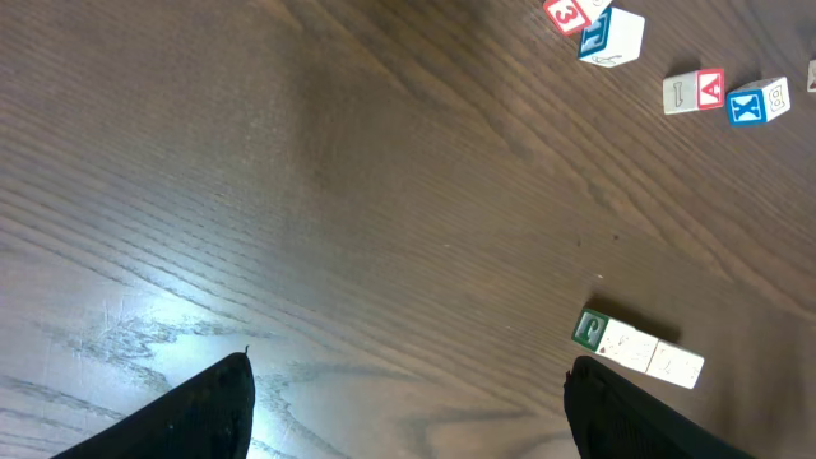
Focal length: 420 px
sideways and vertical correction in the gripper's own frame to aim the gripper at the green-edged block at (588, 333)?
The alignment correction needed for the green-edged block at (588, 333) in the end effector's frame is 0.143 m right and 0.148 m down.
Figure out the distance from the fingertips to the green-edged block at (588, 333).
Distance is 0.281 m.
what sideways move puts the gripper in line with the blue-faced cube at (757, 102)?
Roughly 0.292 m right.
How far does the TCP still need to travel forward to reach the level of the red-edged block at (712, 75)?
0.270 m or so.
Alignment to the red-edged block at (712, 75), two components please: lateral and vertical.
The offset is 0.235 m right and 0.040 m up.
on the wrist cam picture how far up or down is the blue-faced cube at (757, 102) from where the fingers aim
0.017 m up relative to the gripper axis.
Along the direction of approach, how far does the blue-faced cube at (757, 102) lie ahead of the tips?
0.287 m from the fingertips.
